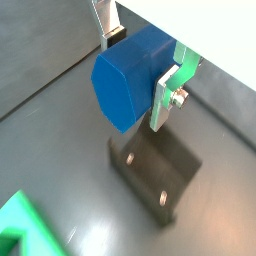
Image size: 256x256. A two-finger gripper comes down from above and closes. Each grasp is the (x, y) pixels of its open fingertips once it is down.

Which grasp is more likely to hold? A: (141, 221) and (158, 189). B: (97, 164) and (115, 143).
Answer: A

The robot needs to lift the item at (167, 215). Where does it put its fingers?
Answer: [[129, 197], [141, 180]]

